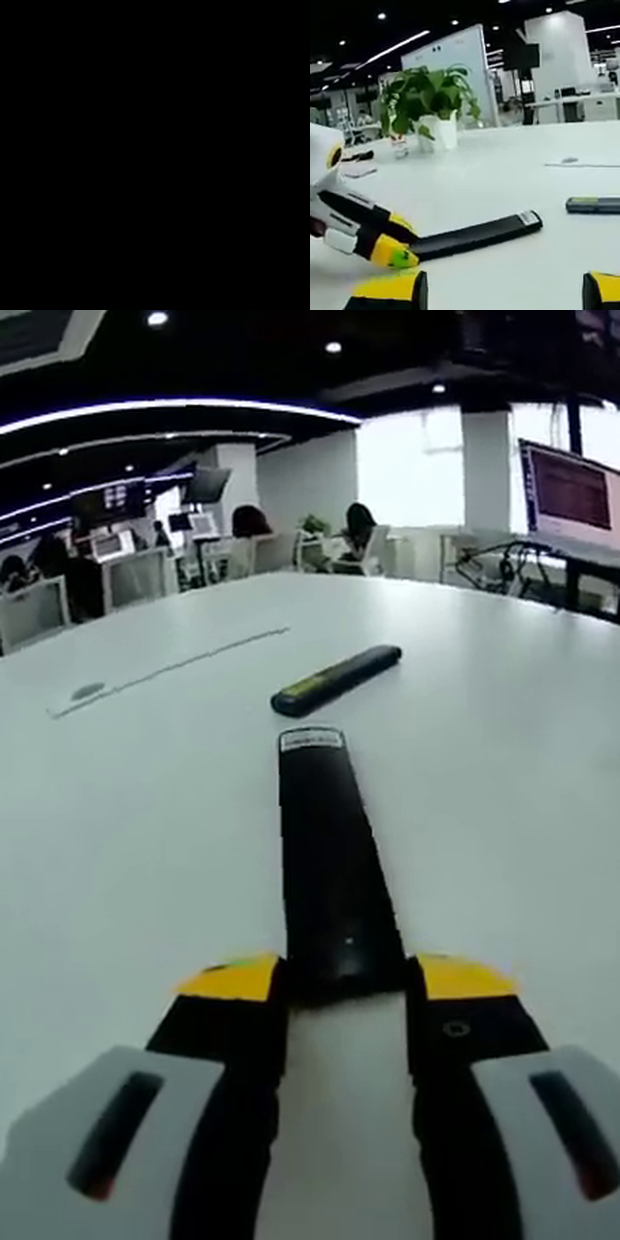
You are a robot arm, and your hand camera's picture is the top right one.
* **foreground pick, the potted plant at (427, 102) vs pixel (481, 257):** pixel (481, 257)
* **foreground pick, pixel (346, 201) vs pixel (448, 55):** pixel (346, 201)
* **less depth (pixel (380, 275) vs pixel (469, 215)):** pixel (380, 275)
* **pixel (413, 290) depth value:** 9.5 centimeters
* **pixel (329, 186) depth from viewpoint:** 29.2 centimeters
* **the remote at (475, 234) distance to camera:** 29.8 centimeters
